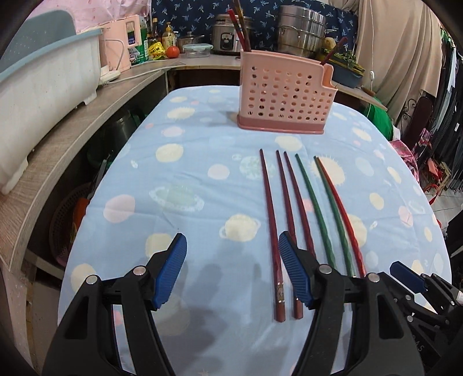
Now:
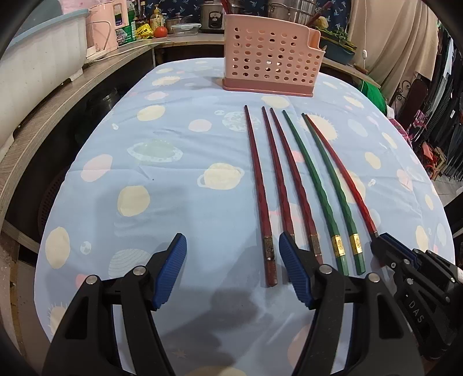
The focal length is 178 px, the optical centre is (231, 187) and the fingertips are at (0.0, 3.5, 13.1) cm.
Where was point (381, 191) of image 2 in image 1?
[382, 233]
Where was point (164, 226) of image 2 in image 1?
[189, 270]
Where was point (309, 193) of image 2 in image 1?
[316, 242]
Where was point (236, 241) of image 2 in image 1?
[252, 287]
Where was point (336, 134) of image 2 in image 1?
[344, 177]
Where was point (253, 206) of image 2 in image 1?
[268, 257]
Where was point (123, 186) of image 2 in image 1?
[149, 233]
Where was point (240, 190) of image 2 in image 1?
[257, 241]
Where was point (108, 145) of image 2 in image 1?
[129, 184]
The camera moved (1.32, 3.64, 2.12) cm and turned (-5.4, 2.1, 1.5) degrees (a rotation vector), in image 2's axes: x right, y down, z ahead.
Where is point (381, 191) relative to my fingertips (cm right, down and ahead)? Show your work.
Match in image 1: (382, 233)
Lens distortion: too large to triangulate
Estimated depth ≈ 17.3 cm
Right of the camera ≈ 19.8 cm
Down from the camera ≈ 0.6 cm
Offset = (right, down, depth) - fingertips = (19.8, 0.6, 17.3) - (0.0, 3.5, 13.1) = (19.8, -2.9, 4.2) cm
Between the fingers? no
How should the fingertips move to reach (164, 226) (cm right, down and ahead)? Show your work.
Match in image 1: (189, 270)
Lens distortion: too large to triangulate
Estimated depth ≈ 13.8 cm
Right of the camera ≈ -5.5 cm
Down from the camera ≈ 3.2 cm
Offset = (right, down, depth) - fingertips = (-5.5, 3.2, 13.8) - (0.0, 3.5, 13.1) = (-5.5, -0.3, 0.7) cm
Between the fingers? no
